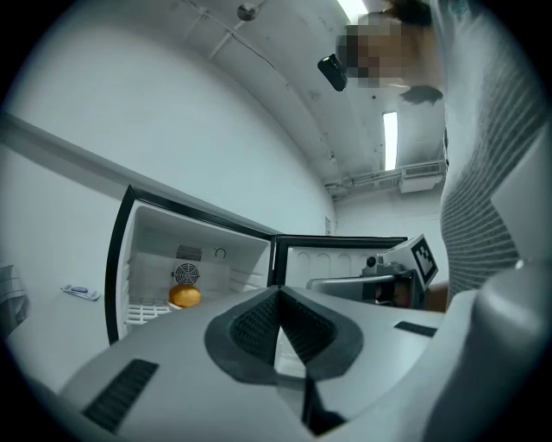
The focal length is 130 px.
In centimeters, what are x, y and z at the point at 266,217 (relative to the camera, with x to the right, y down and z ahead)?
(-10.2, -2.8, 132.9)

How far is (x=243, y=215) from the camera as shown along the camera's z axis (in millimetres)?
1104

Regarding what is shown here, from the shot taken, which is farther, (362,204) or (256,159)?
(362,204)

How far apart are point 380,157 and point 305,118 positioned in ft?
5.745

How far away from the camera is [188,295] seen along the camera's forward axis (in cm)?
28.9

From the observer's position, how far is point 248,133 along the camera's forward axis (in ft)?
4.028

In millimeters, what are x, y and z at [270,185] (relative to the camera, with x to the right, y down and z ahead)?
(-72, -397, 1421)

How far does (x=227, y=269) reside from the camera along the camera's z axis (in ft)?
1.661

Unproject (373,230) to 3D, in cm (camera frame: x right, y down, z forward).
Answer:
(225.4, 23.7, 262.0)

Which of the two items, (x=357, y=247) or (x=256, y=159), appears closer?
(x=357, y=247)

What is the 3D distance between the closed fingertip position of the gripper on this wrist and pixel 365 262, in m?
0.330

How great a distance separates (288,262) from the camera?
376 mm

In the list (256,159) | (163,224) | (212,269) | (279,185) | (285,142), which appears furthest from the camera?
(285,142)

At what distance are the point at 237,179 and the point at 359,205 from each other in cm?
309.5

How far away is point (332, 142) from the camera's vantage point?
2079 mm

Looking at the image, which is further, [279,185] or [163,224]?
[279,185]

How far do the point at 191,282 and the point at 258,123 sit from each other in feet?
5.632

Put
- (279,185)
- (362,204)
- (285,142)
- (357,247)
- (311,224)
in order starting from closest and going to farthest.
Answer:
(357,247) → (279,185) → (285,142) → (311,224) → (362,204)

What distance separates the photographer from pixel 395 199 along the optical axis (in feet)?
8.037

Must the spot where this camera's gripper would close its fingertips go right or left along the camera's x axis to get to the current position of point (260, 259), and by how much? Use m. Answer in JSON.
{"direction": "left", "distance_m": 0.062}

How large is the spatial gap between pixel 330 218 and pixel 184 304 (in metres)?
3.120

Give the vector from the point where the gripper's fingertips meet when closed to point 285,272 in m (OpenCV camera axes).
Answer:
(0.019, 0.099, 0.258)

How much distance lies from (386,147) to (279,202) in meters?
1.801

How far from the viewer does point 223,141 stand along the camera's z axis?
98.5 cm

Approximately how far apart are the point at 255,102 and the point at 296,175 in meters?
1.196

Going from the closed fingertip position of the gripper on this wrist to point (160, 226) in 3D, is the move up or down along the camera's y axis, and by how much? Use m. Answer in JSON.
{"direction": "up", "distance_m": 0.039}

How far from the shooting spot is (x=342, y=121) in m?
1.682
